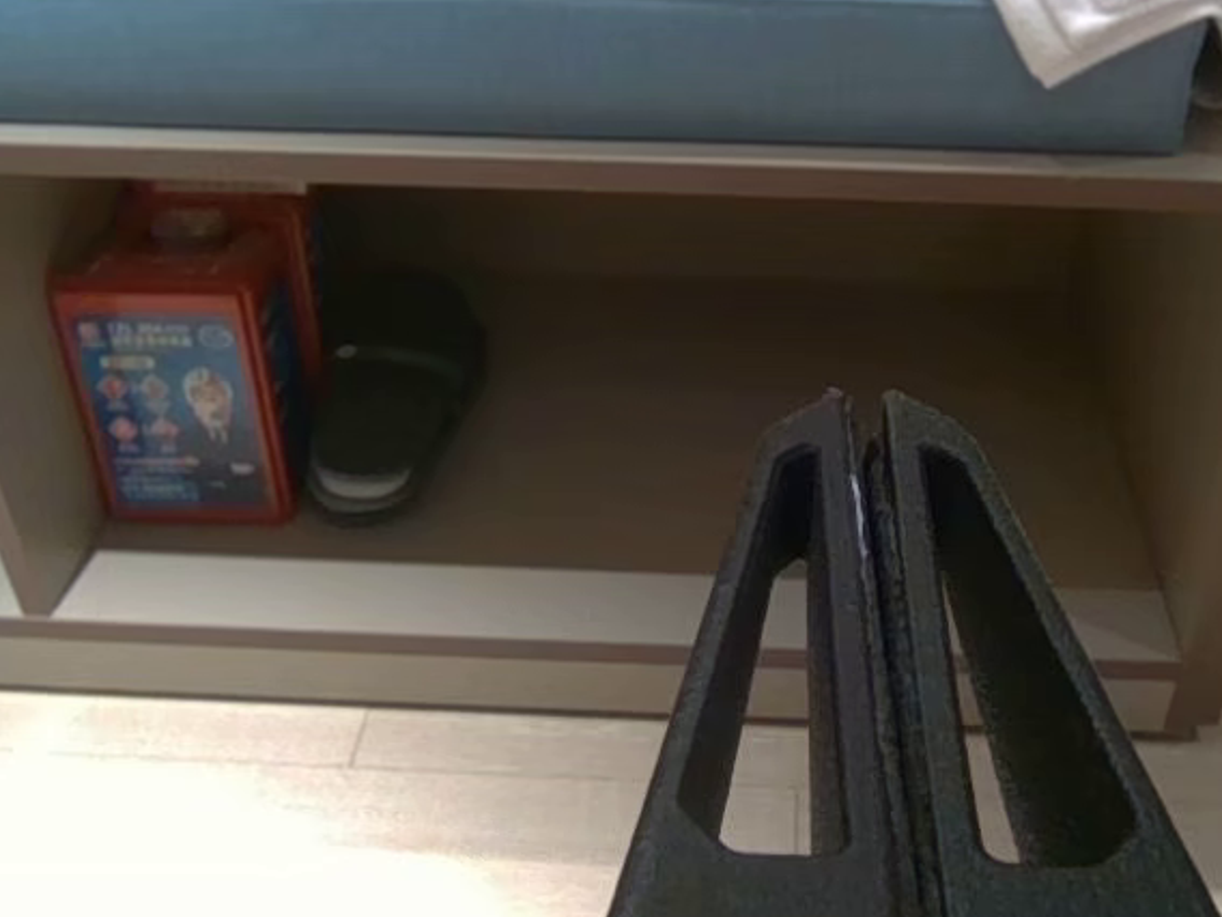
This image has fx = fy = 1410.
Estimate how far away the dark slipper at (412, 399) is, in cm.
106.8
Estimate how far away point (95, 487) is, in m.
1.005
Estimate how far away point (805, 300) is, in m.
1.298
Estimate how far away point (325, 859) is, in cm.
89.3
